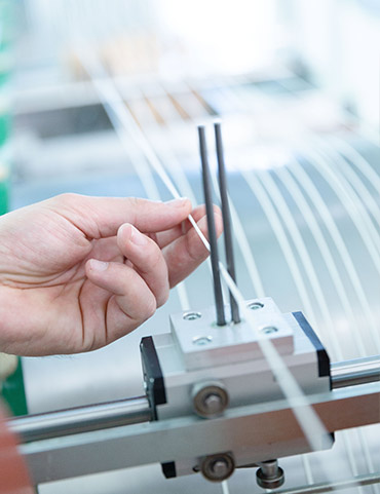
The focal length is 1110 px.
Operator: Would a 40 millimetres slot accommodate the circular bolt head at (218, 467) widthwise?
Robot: Yep
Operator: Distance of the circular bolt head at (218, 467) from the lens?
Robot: 657 millimetres
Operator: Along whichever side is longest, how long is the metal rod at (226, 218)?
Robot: 119 millimetres
